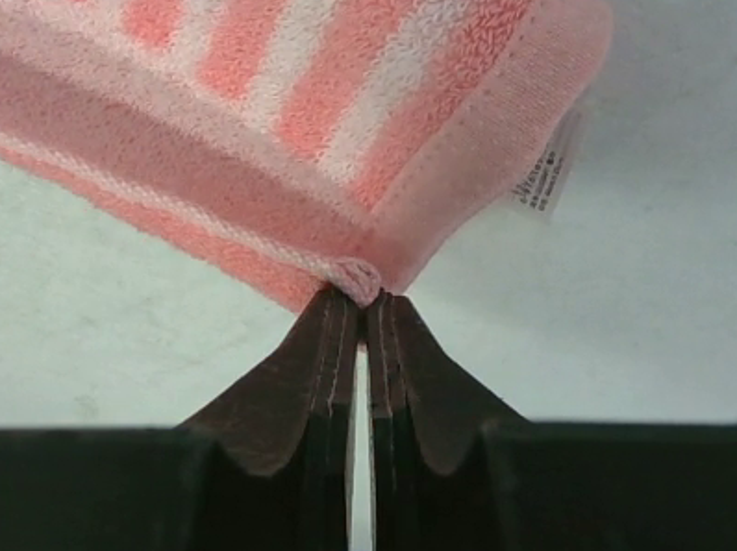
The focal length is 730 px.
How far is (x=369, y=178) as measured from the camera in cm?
16.0

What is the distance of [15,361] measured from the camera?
0.268 m

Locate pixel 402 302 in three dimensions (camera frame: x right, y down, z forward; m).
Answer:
(0.006, 0.005, 0.133)

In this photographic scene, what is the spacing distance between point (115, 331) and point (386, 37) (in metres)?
0.154

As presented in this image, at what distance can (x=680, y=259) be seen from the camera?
186 millimetres

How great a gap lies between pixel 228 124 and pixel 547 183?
0.075m

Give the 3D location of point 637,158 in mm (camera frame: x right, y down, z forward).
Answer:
(61, -27, 163)

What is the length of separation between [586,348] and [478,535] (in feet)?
0.616

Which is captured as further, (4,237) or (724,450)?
(4,237)

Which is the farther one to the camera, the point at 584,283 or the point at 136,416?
the point at 136,416

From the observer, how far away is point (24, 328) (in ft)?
0.819

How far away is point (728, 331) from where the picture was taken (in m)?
0.205

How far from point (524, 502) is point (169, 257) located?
0.626 ft

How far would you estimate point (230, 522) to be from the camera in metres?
0.044

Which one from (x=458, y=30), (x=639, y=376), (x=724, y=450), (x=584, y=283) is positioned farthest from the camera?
(x=639, y=376)

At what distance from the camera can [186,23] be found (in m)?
0.140

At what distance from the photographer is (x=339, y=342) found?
112mm

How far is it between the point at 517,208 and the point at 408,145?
4.1 cm

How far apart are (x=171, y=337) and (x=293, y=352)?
5.75 inches

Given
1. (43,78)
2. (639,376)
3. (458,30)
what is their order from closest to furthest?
(458,30) < (43,78) < (639,376)

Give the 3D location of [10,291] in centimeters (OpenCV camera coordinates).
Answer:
(-11.5, 0.5, 23.4)

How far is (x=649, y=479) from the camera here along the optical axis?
0.106 feet

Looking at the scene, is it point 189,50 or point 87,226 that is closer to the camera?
point 189,50
